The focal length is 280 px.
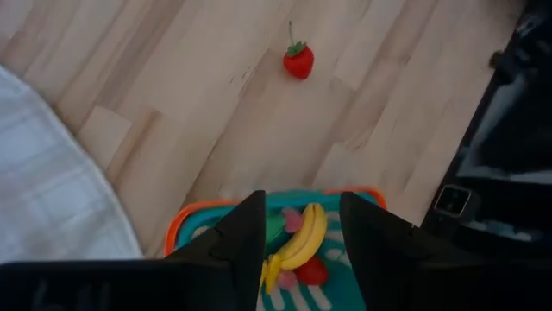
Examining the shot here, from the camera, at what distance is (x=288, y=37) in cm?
36.5

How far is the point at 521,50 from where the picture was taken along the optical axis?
1.608 ft

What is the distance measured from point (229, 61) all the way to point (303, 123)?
12.3cm

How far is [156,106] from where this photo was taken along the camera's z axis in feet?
1.073

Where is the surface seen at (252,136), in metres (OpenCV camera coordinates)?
(-0.033, -0.027, 0.359)

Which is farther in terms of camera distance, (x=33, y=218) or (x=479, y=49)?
(x=479, y=49)

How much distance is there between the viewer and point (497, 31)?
463 millimetres

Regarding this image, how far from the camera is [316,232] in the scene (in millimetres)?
352

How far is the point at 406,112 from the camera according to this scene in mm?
419

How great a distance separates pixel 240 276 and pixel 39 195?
33.2 cm

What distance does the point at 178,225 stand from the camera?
0.256 metres

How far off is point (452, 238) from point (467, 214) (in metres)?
0.040

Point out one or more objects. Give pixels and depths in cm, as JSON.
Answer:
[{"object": "strawberry", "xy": [298, 61], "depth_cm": 33.6}]

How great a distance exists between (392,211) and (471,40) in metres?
0.307

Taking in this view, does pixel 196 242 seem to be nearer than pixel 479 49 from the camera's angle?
Yes

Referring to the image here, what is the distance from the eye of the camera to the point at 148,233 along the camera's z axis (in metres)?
0.332

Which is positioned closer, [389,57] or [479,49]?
[389,57]

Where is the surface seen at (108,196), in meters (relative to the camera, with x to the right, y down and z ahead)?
(-0.193, 0.043, 0.314)
